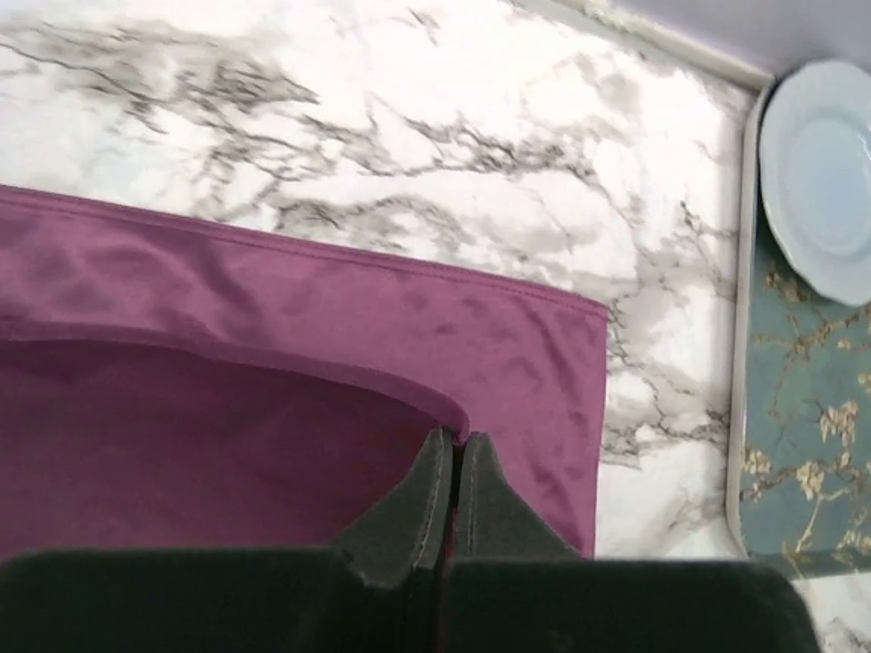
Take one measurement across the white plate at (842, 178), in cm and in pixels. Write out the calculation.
Actual span ≈ 14.8 cm
Opposite edges: (836, 60), (848, 304)
Span in the image = √((848 - 836)² + (304 - 60)²) = 244 px
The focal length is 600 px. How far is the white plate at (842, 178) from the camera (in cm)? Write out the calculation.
Distance = focal length × actual span / span in the image = 600 × 14.8 / 244 = 36.4 cm
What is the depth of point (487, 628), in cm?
3.1
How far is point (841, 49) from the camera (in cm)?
35.5
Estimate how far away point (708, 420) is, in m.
0.34
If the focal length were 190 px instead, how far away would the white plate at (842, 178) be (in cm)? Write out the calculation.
Distance = focal length × actual span / span in the image = 190 × 14.8 / 244 = 11.5 cm
